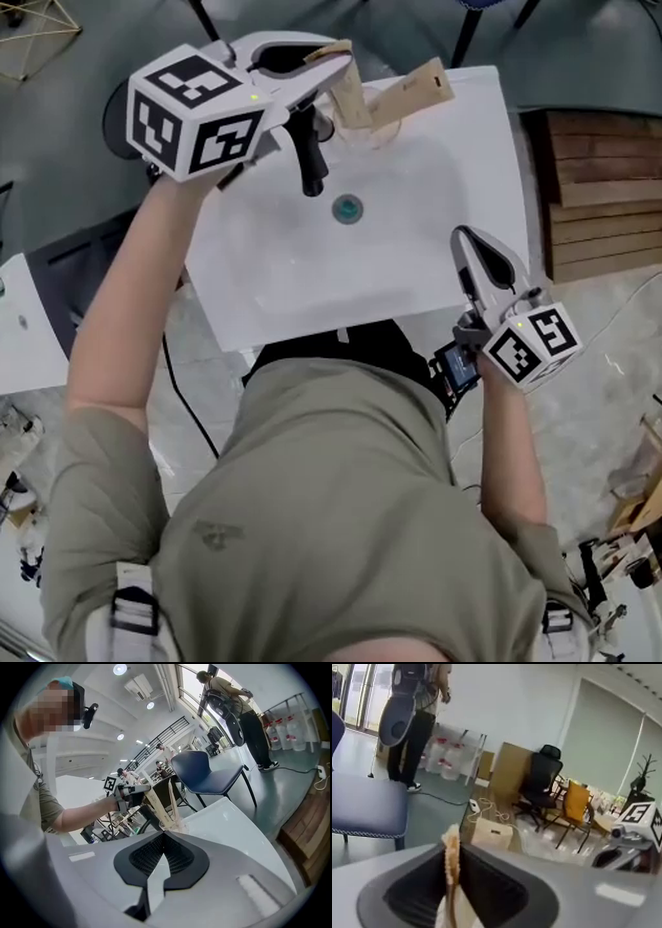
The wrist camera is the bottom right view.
How far is point (x=564, y=684) to point (x=351, y=686), in m? Approximately 4.57 meters.
Compute the depth of point (x=570, y=673) in camera coordinates. Answer in m. Approximately 2.21 meters.
If you measured straight from point (x=541, y=801) to point (x=376, y=693) with a ruler, what would you get, in m? Approximately 3.89 meters.
Say the depth of point (x=564, y=684). Answer in m. Approximately 2.28 meters.
Estimate the camera's range to point (x=376, y=693). Answer in m. Approximately 2.28 meters.
